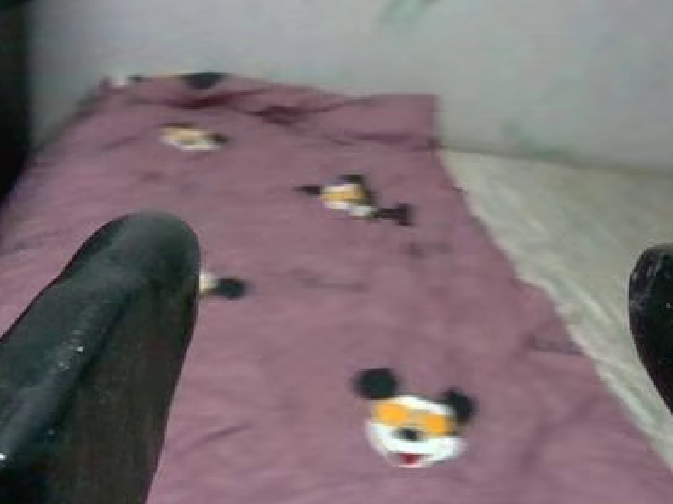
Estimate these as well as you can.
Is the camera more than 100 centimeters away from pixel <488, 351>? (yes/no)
No
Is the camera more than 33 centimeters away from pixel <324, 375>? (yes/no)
Yes
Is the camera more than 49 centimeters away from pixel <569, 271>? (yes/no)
Yes
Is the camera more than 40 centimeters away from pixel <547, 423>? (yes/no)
Yes
